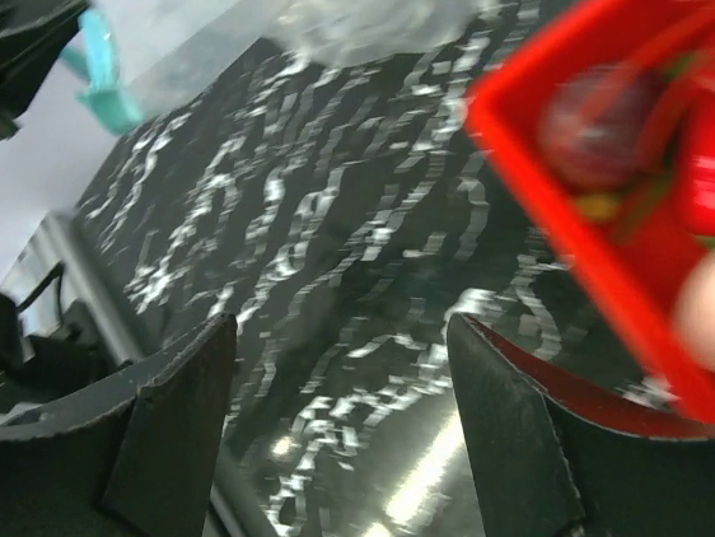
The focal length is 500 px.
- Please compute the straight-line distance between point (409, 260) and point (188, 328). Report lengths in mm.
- about 217 mm
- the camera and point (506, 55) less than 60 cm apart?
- yes
